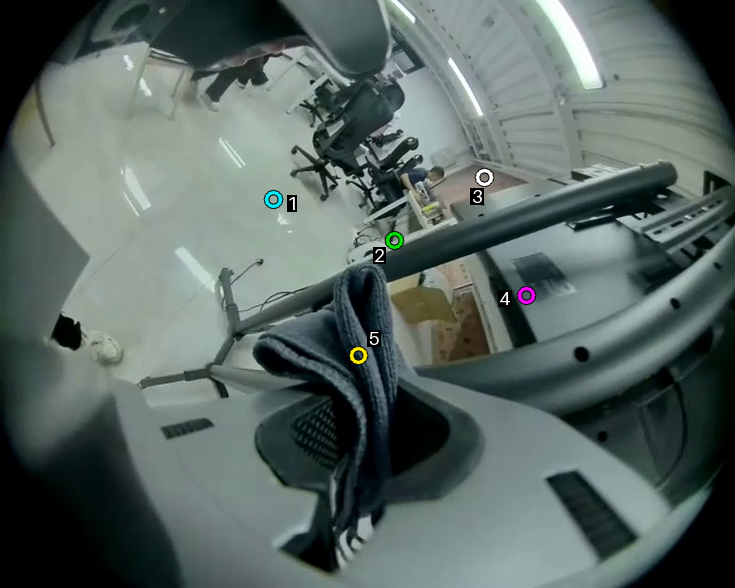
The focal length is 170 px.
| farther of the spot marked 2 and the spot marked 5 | the spot marked 2 |
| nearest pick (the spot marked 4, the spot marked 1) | the spot marked 4 |
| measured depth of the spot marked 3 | 2.88 m |
